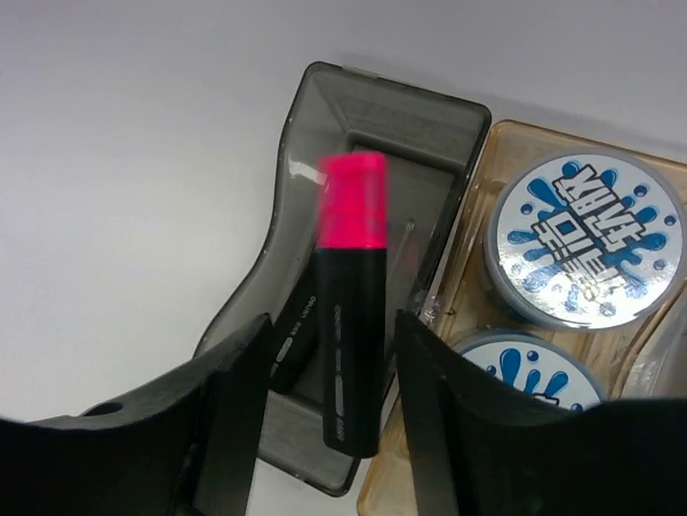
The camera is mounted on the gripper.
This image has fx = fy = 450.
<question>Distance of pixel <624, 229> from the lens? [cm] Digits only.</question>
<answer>14.7</answer>
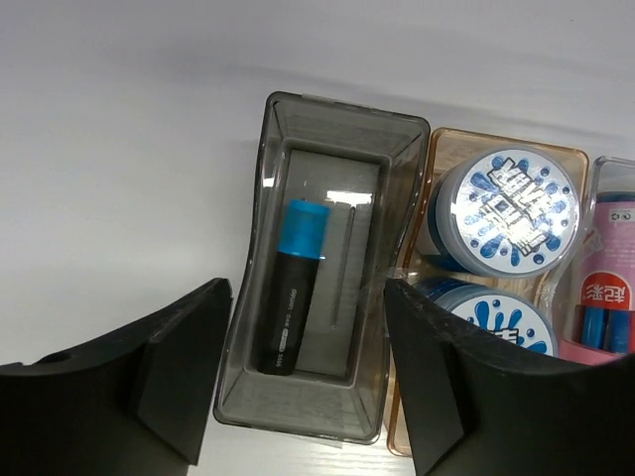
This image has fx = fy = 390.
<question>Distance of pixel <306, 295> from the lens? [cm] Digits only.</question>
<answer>22.7</answer>
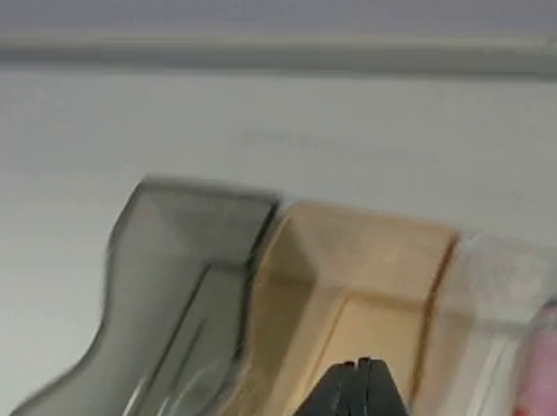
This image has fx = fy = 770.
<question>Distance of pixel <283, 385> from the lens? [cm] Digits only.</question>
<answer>36.2</answer>
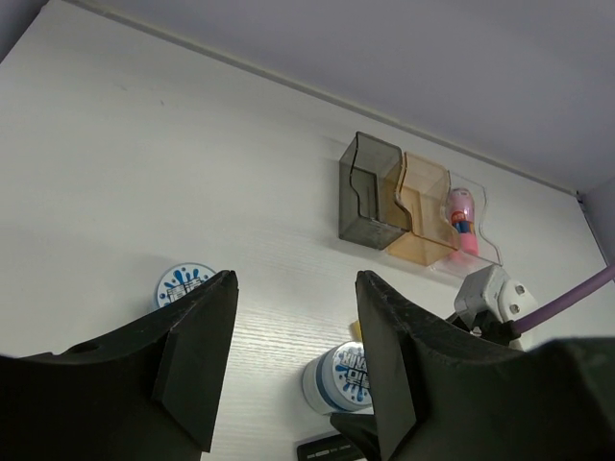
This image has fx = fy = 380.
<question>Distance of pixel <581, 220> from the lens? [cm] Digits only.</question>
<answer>84.7</answer>
